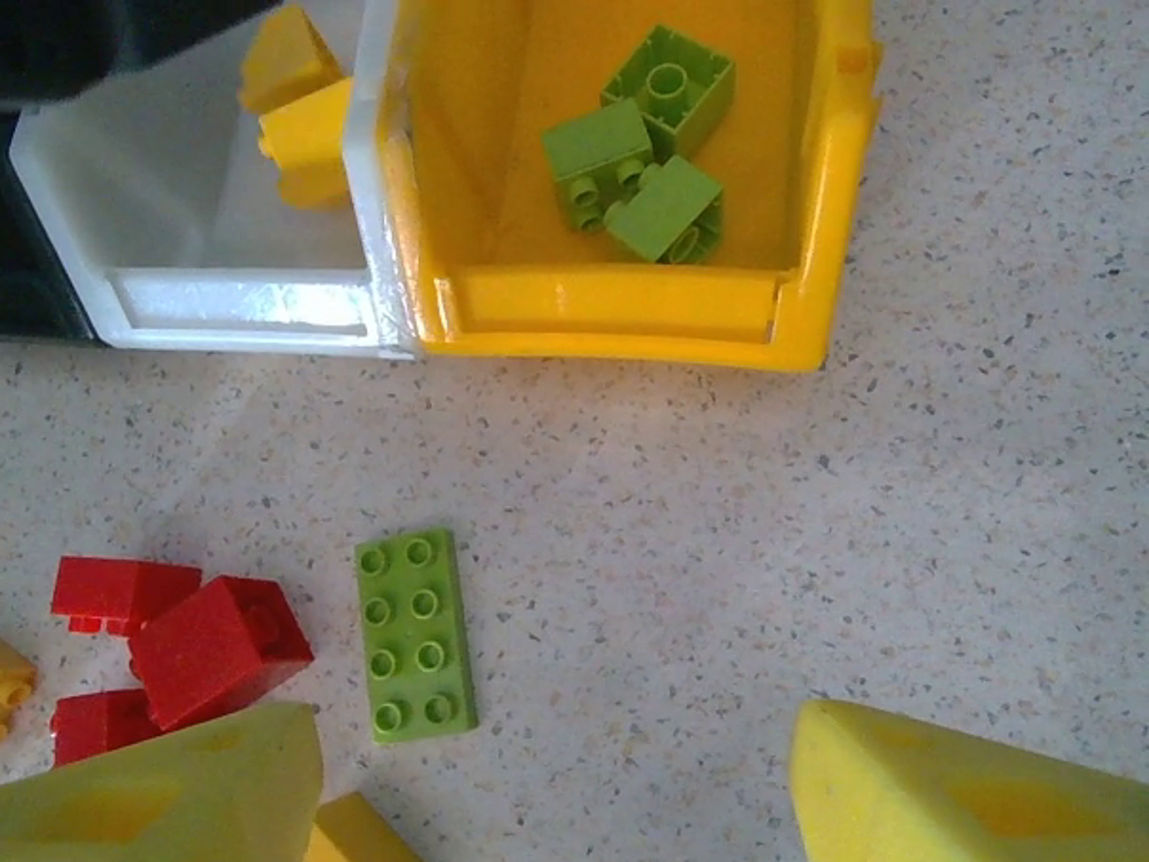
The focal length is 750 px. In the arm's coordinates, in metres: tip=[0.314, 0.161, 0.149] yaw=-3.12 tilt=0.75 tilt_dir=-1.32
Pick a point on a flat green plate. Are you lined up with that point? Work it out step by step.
Flat green plate: at (415, 634)
Going straight down, the gripper lands at: (650, 699)
Gap right in the image ≈ -0.071 m
Gap up in the image ≈ 0.020 m
Image right, in the arm's axes = (cos(yaw), sin(yaw)) = (cos(-3.12), sin(-3.12)) = (-1.000, -0.022)
Image up, in the arm's axes = (-sin(yaw), cos(yaw)) = (0.022, -1.000)
Move = gap right × image right + gap up × image up = -0.071 × (-1.000, -0.022) + 0.020 × (0.022, -1.000) = (0.071, -0.018) m
New position = tip + move = (0.314, 0.161) + (0.071, -0.018) = (0.385, 0.143) m
Distance to move = √(0.071² + (-0.018)²) = 0.073 m
Lined up (within 0.02 m)? 0.073 ≥ 0.02, so no
